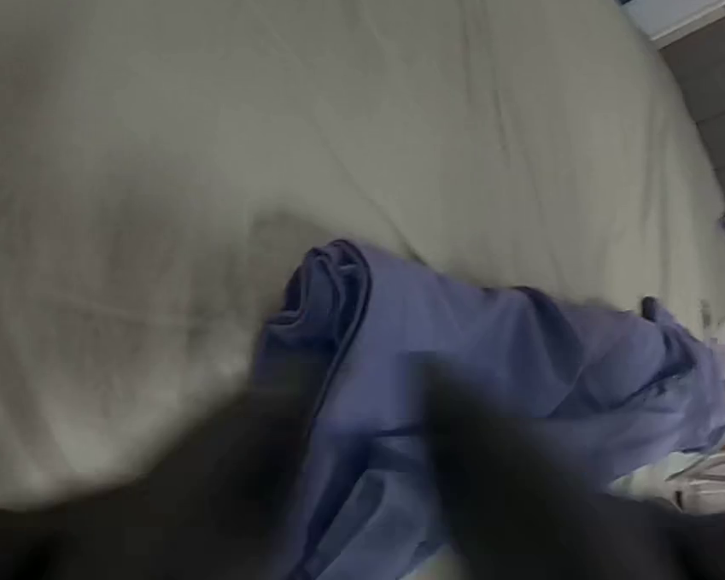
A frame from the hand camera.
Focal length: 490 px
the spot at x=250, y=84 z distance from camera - 18.8 cm.
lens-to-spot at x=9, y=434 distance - 11.3 cm.
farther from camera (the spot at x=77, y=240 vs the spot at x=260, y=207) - The spot at x=260, y=207.
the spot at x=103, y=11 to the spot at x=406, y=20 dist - 21.5 cm.
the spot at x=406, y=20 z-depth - 28.8 cm.
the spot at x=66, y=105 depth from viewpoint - 13.0 cm.
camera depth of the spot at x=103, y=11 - 13.6 cm.
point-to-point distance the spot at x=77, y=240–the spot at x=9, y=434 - 6.3 cm.
